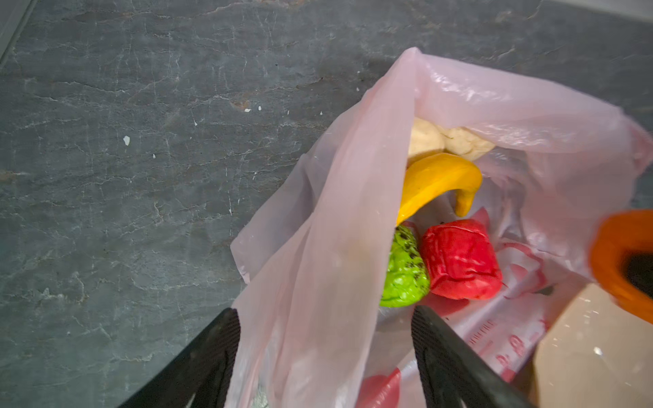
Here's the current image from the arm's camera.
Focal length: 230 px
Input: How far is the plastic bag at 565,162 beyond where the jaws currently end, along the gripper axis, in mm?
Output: 131 mm
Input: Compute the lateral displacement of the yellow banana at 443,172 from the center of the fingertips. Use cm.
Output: right by 10.0 cm
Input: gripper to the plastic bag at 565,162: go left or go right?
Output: right
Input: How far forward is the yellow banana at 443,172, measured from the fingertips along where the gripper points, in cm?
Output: 11.5 cm
